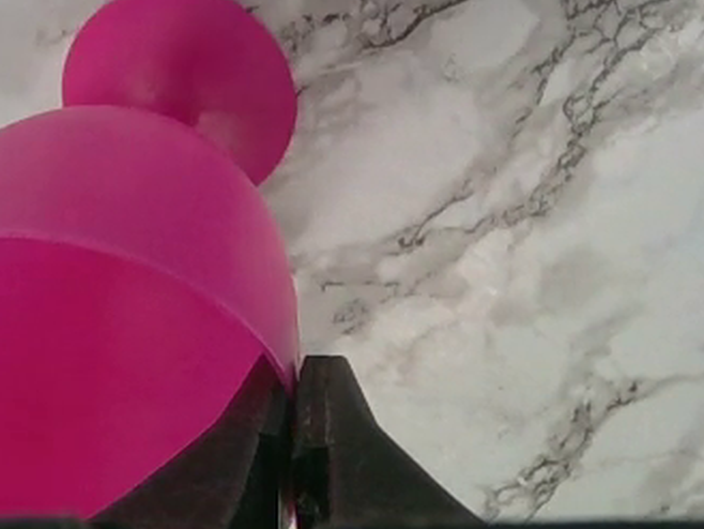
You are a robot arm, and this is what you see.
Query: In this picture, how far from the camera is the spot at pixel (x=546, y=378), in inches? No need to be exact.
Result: It's roughly 12 inches from the lens.
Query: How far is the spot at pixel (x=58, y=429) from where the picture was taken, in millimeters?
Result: It's roughly 169 millimeters from the lens.
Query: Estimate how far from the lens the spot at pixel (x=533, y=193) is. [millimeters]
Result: Around 280 millimeters.
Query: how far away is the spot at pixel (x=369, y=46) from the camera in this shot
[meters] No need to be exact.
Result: The camera is 0.26 meters from the spot at pixel (x=369, y=46).
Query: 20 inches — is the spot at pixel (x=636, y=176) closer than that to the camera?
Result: Yes
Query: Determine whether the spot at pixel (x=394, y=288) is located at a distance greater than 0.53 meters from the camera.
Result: No
